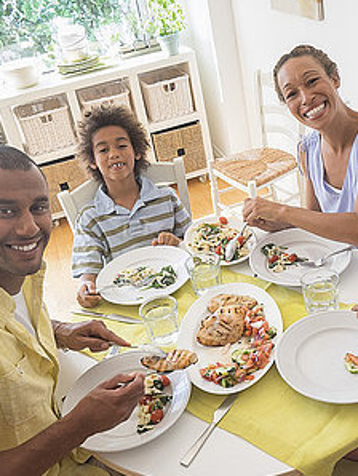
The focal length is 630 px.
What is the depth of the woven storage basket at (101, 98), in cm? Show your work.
Opposite edges: (78, 103), (131, 94)
True size ≈ 33.5 cm
Apparent size = sqrt((131 - 78)^2 + (103 - 94)^2) = 54 px
Distance from the camera = focal length * true size / apparent size = 630 * 33.5 / 54 = 390.8 cm
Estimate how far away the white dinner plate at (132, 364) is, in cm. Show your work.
Opposite edges: (82, 447), (191, 384)
True size ≈ 26.5 cm
Apparent size = sqrt((191 - 82)^2 + (447 - 384)^2) = 126 px
Distance from the camera = focal length * true size / apparent size = 630 * 26.5 / 126 = 132.5 cm
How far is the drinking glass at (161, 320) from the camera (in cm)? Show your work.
Opposite edges: (159, 296), (159, 346)
True size ≈ 11.8 cm
Apparent size = 346 - 296 = 50 px
Distance from the camera = focal length * true size / apparent size = 630 * 11.8 / 50 = 148.7 cm
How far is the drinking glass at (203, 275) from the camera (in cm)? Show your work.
Opposite edges: (199, 254), (199, 295)
True size ≈ 10.8 cm
Apparent size = 295 - 254 = 41 px
Distance from the camera = focal length * true size / apparent size = 630 * 10.8 / 41 = 166.0 cm
